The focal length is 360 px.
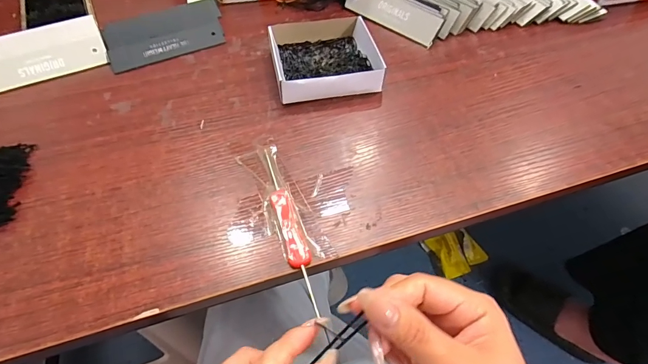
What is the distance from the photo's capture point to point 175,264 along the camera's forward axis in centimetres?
25.9

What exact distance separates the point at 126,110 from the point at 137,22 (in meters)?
0.131

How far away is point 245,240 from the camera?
269mm

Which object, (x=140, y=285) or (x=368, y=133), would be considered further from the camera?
(x=368, y=133)

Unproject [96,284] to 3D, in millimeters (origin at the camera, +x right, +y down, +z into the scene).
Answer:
(-159, 72, 249)

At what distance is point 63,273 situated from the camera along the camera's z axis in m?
0.253

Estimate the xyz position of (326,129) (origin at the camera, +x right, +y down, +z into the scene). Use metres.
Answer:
(0.002, -0.049, 0.339)

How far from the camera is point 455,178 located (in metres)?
0.304

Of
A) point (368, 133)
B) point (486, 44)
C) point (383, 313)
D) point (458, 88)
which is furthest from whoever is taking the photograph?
point (486, 44)

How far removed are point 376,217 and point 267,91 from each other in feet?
0.574

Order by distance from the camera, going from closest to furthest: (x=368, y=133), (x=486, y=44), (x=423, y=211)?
(x=423, y=211)
(x=368, y=133)
(x=486, y=44)

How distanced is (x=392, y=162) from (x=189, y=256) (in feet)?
0.589

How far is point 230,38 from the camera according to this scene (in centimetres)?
42.2

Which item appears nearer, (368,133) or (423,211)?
(423,211)

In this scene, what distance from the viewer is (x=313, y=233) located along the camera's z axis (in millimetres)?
272

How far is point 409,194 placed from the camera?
297mm

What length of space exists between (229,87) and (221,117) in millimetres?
44

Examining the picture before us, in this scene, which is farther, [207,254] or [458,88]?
[458,88]

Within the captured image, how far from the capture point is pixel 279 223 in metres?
0.275

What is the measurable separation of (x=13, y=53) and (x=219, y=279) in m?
0.337

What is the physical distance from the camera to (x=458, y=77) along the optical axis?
382mm

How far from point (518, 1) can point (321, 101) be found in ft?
0.902

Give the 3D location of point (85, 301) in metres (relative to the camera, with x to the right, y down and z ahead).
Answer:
(-0.162, 0.081, 0.241)
